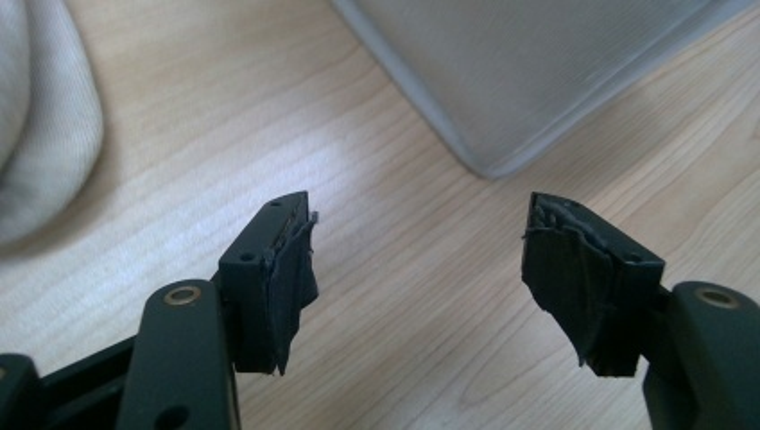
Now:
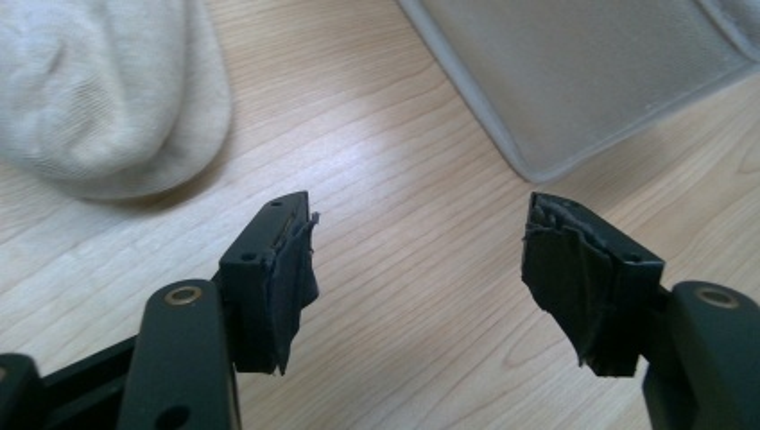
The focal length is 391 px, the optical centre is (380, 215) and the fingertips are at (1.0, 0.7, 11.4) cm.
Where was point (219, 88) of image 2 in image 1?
[84, 108]
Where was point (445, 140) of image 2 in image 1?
[378, 137]
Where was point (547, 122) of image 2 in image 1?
[484, 107]
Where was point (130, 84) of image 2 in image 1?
out of view
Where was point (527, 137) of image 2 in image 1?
[469, 125]
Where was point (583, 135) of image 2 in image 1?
[525, 120]
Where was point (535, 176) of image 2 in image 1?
[488, 170]
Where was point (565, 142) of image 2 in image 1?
[508, 129]
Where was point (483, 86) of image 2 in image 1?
[414, 70]
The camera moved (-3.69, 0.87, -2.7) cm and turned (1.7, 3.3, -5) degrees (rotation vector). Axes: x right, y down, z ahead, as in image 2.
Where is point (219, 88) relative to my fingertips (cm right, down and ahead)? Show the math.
Match in image 1: (84, 108)
Lens distortion: small
Corrected for the turn = (84, 108) rotated by (-1.7, -3.3, 5) degrees = (60, 88)
Shift in x = 60 - 219 = -159 px
Pixels from centre = 60 - 380 = -320 px
Depth = (focal length * move right - pixels from centre * move ahead) / shift = (391 * (-3.69) - (-320) * (-2.7)) / (-159) = (-1442.79 - 864) / (-159) = -2306.79 / (-159) = 14.5 cm
Right of the camera = (x - centre x) * depth / focal length = (219 - 380) * 14.5 / 391 = -6.0 cm
Down from the camera = (y - centre y) * depth / focal length = (88 - 215) * 14.5 / 391 = -4.7 cm
Offset = (right, down, depth) - fingertips = (-6.0, -4.7, 14.5) - (1.0, 0.7, 11.4) = (-7.0, -5.4, 3.1) cm
Between the fingers? no
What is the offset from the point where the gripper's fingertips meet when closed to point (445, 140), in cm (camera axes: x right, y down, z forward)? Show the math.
Match in image 1: (378, 137)
Lens distortion: small
Corrected for the turn = (378, 137) rotated by (-1.7, -3.3, 5) degrees = (362, 148)
Shift in x = 362 - 445 = -83 px
Pixels from centre = 362 - 380 = -18 px
Depth = (focal length * move right - pixels from centre * move ahead) / shift = (391 * (-3.69) - (-18) * (-2.7)) / (-83) = (-1442.79 - 48.6) / (-83) = -1491.39 / (-83) = 18.0 cm
Right of the camera = (x - centre x) * depth / focal length = (445 - 380) * 18.0 / 391 = 3.0 cm
Down from the camera = (y - centre y) * depth / focal length = (140 - 215) * 18.0 / 391 = -3.5 cm
Offset = (right, down, depth) - fingertips = (3.0, -3.5, 18.0) - (1.0, 0.7, 11.4) = (2.0, -4.2, 6.6) cm
Between the fingers? no
